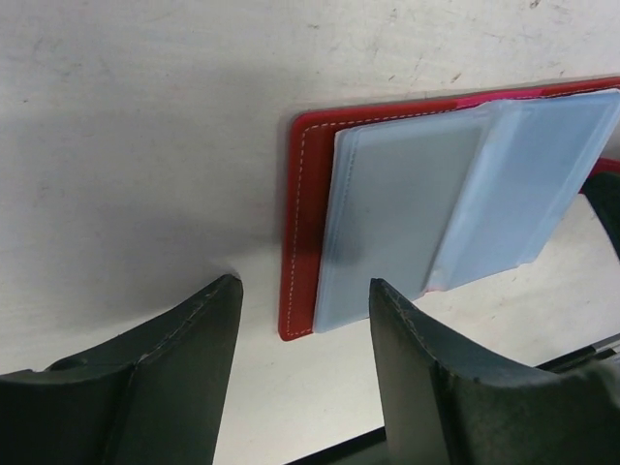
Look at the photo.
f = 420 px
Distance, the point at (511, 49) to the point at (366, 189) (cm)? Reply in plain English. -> approx 6.9 cm
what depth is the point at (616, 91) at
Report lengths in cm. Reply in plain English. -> 17.3 cm.
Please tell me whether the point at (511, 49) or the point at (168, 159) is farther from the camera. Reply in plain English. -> That's the point at (511, 49).
